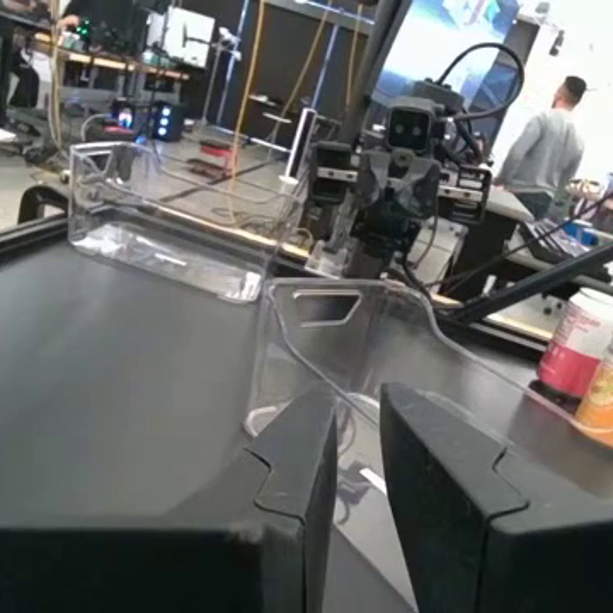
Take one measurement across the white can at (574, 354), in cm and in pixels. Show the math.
Actual span: about 12.9 cm
Opposite edges: (556, 391), (604, 295)
Span in pixels = sqrt((604 - 556)^2 + (391 - 295)^2) = 107 px
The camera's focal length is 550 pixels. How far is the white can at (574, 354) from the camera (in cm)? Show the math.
Depth = focal length * actual span / span in pixels = 550 * 12.9 / 107 = 66.3 cm
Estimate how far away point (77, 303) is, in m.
0.517
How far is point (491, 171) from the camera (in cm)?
56.0
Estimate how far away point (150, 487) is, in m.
0.315
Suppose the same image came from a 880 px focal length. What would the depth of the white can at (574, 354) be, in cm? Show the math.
Depth = focal length * actual span / span in pixels = 880 * 12.9 / 107 = 106.1 cm
